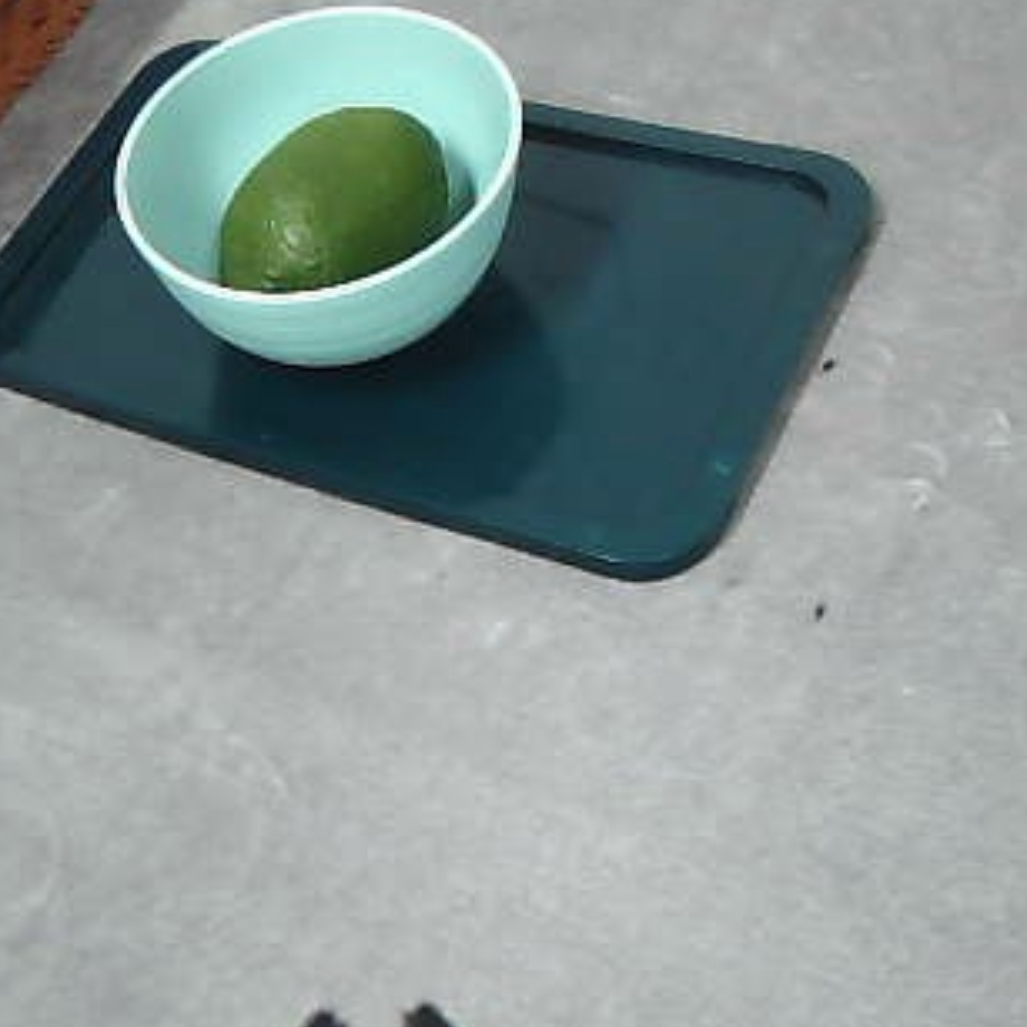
For my lab report, what is the width of the bowl? Roughly is fine. -> 114 millimetres
